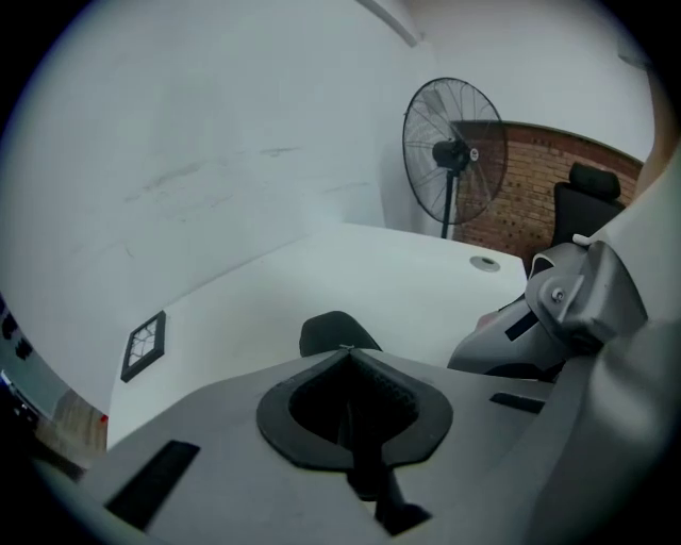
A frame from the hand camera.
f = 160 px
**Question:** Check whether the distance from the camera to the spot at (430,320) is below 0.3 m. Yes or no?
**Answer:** yes

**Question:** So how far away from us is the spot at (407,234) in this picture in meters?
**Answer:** 0.453

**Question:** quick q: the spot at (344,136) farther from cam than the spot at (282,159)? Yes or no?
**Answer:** yes

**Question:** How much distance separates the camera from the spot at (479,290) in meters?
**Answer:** 0.220

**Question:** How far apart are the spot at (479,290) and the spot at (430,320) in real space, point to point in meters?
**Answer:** 0.118

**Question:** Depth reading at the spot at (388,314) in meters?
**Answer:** 0.216

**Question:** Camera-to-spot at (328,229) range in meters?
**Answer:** 0.581

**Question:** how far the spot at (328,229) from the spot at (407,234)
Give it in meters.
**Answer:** 0.280

